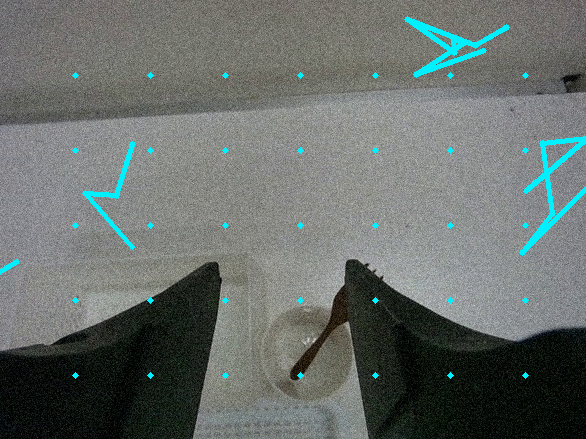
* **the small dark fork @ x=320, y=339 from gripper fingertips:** 19.1 cm
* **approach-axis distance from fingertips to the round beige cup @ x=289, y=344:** 5.9 cm
